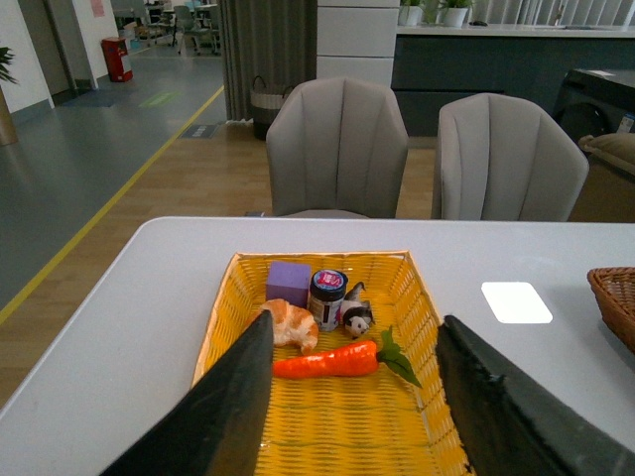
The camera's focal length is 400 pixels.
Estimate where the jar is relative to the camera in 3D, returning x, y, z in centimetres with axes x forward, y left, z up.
(50.0, -1.4, -5.6)

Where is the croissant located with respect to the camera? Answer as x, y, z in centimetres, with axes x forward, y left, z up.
(50.6, 2.9, -10.2)

